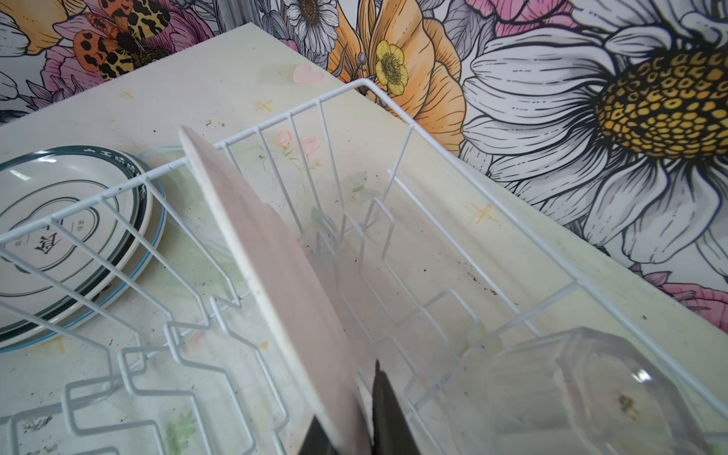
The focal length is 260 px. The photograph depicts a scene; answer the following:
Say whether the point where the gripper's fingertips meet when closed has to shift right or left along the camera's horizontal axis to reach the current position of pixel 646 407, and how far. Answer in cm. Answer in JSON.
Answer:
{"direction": "right", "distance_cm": 13.3}

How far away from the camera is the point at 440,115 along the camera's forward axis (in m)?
0.344

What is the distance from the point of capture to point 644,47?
0.194m

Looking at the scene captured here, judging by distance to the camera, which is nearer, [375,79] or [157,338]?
[157,338]

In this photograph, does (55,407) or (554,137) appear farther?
(554,137)

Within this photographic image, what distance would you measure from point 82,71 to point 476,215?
2.027 feet

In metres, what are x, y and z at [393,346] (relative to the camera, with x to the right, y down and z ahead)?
(0.032, 0.088, 0.227)

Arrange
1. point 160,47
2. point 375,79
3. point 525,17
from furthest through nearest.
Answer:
1. point 160,47
2. point 375,79
3. point 525,17

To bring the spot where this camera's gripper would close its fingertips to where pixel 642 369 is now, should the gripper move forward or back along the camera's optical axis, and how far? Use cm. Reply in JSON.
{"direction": "forward", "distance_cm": 2.6}

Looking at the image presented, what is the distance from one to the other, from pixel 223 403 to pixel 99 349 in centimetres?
12.0

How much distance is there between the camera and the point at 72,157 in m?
0.270

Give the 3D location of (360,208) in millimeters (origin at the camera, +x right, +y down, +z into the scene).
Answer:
(4, -35, 294)

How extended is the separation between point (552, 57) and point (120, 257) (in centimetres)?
41.9

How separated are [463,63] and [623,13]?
126mm

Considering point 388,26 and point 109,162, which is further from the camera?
point 388,26

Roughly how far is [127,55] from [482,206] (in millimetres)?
602

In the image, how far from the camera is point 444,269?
0.264 metres

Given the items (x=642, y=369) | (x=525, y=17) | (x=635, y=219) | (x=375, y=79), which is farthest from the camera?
(x=375, y=79)

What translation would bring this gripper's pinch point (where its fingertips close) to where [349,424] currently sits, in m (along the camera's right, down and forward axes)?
(-0.001, -0.006, -0.028)

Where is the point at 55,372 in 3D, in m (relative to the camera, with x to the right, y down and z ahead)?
(-0.247, 0.100, 0.208)

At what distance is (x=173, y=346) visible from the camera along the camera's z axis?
0.720ft

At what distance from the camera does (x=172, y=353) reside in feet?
0.711

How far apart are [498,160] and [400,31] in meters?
0.193

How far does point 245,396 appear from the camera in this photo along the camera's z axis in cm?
20.6

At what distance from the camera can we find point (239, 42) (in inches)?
17.37

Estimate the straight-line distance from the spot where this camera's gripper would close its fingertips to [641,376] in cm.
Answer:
13.8

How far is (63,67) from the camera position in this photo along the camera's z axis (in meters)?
0.383
